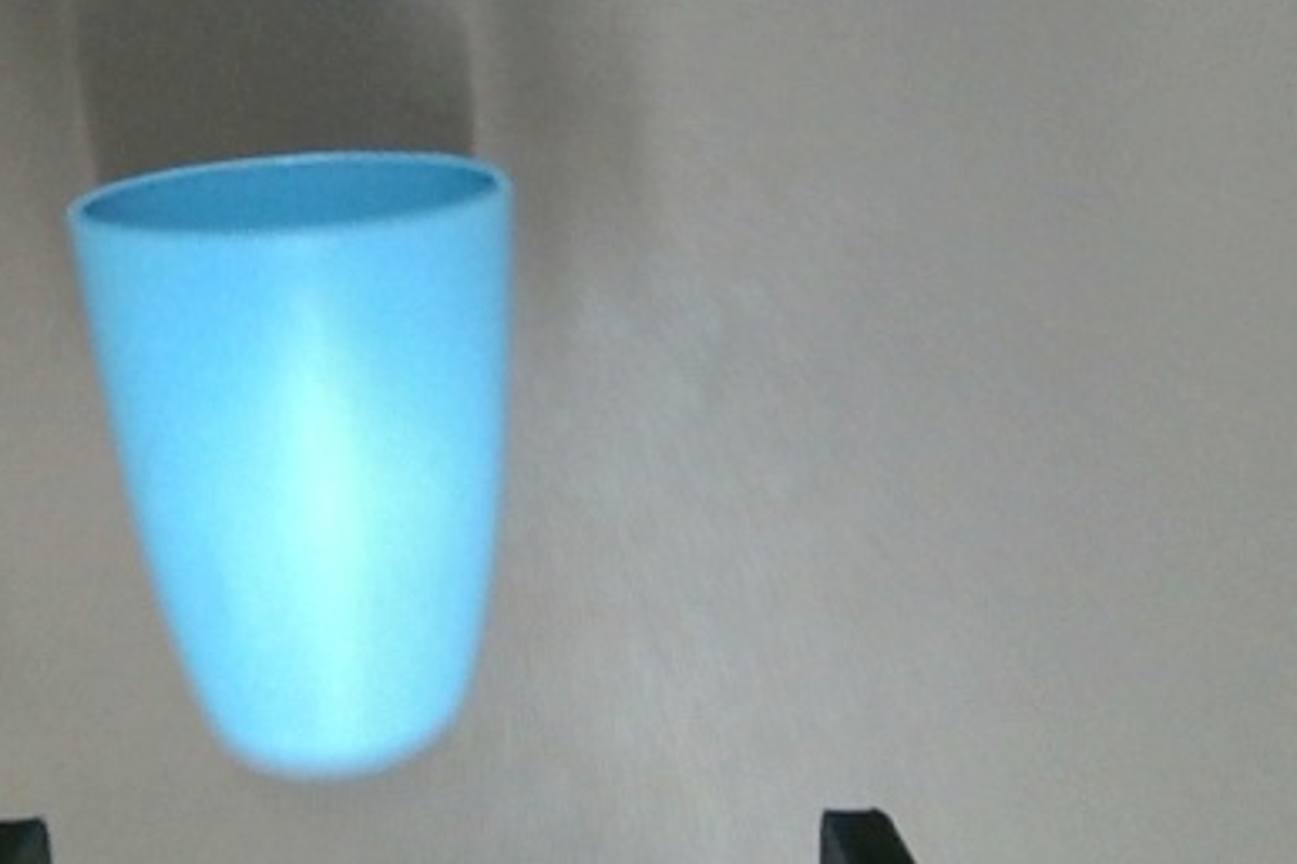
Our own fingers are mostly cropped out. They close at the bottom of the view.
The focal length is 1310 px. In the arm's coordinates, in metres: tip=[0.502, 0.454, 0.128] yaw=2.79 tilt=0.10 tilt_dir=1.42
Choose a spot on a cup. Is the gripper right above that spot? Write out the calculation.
Cup: at (297, 314)
Spot straight below the gripper: (452, 621)
Gap right in the image ≈ -0.022 m
Gap up in the image ≈ 0.059 m
Image right, in the arm's axes = (cos(yaw), sin(yaw)) = (cos(2.79), sin(2.79)) = (-0.939, 0.344)
Image up, in the arm's axes = (-sin(yaw), cos(yaw)) = (-0.344, -0.939)
Move = gap right · image right + gap up · image up = -0.022 · (-0.939, 0.344) + 0.059 · (-0.344, -0.939) = (0.000, -0.063) m
Target = tip + move = (0.502, 0.454) + (0.000, -0.063) = (0.502, 0.391) m
Distance to move = √(0.000² + (-0.063)²) = 0.063 m
Lined up (within 0.02 m)? 0.063 ≥ 0.02, so no
